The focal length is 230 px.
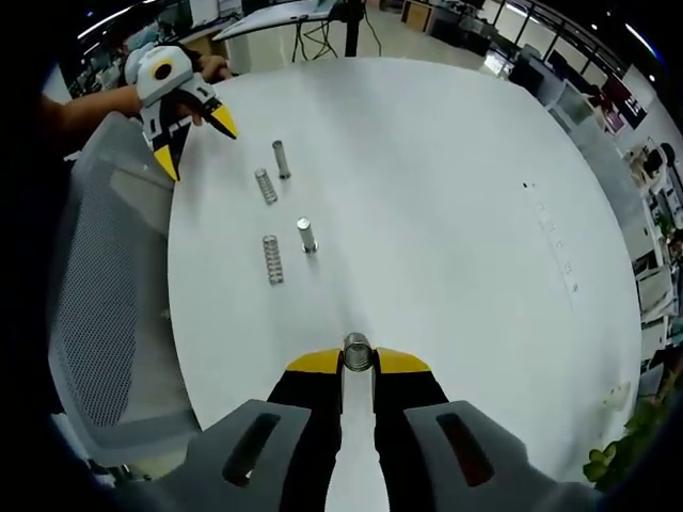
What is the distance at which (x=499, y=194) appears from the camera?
301mm

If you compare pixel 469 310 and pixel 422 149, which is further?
pixel 422 149

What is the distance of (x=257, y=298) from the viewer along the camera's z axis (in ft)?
0.727

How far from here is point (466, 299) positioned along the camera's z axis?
236 millimetres

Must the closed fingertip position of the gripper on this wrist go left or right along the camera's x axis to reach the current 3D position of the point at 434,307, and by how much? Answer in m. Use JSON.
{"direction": "right", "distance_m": 0.089}

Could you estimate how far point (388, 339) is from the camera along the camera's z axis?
8.49 inches

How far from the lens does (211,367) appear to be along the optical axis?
189 millimetres

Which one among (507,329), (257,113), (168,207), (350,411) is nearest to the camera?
(350,411)

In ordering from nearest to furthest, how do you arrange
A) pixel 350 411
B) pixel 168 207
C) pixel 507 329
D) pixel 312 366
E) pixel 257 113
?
pixel 312 366 → pixel 350 411 → pixel 507 329 → pixel 168 207 → pixel 257 113

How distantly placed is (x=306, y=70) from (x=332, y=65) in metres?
0.068

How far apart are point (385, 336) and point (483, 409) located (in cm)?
16.5

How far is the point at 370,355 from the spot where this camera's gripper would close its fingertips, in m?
0.012

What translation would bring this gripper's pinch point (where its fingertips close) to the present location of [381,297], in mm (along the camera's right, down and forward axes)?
(29, -15, 106)

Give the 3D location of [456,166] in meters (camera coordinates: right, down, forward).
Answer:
(0.168, -0.135, 0.310)

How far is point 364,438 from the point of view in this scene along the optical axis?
175 mm

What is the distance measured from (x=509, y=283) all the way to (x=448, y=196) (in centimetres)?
14.7

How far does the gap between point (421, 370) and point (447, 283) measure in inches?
7.16

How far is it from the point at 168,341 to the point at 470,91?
0.826 meters

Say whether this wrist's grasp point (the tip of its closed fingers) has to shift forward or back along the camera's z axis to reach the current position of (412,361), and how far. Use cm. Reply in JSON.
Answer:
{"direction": "back", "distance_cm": 3.5}

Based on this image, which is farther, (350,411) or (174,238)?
(174,238)

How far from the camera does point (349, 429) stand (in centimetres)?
17.8

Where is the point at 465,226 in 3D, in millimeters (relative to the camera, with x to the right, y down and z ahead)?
(154, -34, 271)

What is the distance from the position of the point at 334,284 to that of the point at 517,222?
29.7cm

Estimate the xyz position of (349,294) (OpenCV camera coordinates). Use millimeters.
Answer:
(0, 44, 230)

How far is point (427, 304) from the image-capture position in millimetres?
231

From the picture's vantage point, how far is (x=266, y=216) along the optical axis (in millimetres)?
256

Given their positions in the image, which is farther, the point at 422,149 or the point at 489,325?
the point at 422,149
